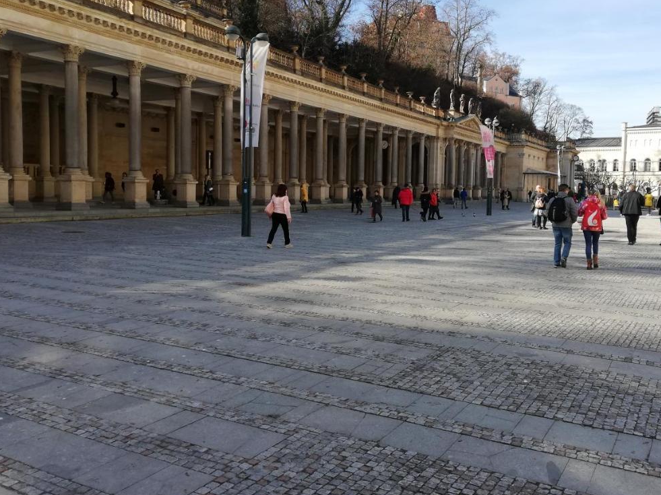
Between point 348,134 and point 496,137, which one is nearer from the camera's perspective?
point 348,134

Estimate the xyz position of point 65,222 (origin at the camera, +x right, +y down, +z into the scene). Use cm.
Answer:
(-834, -81, 1933)

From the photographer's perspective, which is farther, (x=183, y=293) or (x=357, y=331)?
(x=183, y=293)

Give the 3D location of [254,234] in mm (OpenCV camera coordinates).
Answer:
(-2161, -378, 17211)

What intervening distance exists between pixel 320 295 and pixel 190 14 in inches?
873

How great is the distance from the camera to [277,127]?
35602mm

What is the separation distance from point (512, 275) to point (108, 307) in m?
6.69

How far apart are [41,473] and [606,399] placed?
11.9ft

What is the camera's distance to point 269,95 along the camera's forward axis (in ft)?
104

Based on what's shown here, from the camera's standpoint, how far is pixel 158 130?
35413 mm

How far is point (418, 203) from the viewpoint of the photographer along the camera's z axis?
48.6 m

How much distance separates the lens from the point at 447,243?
1635cm

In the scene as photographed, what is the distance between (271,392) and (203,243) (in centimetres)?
1065

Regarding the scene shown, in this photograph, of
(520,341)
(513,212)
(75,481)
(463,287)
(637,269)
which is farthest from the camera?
(513,212)

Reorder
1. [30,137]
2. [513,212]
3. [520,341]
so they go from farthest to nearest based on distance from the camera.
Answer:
1. [513,212]
2. [30,137]
3. [520,341]

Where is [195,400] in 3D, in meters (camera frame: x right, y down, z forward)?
(-0.93, 1.05, 4.23)

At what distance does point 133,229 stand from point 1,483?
1544cm

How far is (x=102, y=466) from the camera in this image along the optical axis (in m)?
3.27

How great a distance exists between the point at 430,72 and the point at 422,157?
19.7 meters

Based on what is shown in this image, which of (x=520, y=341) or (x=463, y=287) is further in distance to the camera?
(x=463, y=287)

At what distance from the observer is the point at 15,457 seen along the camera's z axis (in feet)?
11.0

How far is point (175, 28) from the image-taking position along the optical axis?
83.3 ft

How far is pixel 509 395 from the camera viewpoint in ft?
14.1
